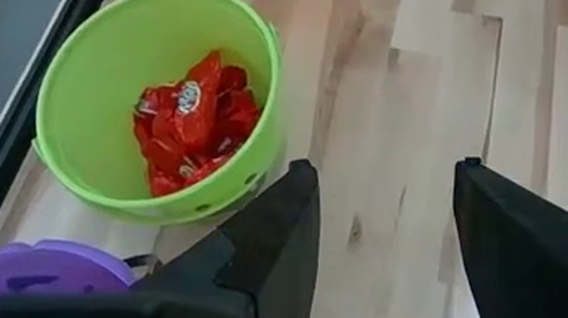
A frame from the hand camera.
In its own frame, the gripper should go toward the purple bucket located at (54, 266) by 16.3 cm to the left and 12.7 cm down.
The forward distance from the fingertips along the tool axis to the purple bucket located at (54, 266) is 13.3 cm.
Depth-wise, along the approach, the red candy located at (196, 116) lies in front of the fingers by 23.4 cm.
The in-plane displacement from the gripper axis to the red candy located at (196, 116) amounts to 10.9 cm to the left and 8.2 cm down.
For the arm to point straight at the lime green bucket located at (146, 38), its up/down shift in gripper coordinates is 3.5 cm down.
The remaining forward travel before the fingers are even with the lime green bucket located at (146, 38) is 26.3 cm.
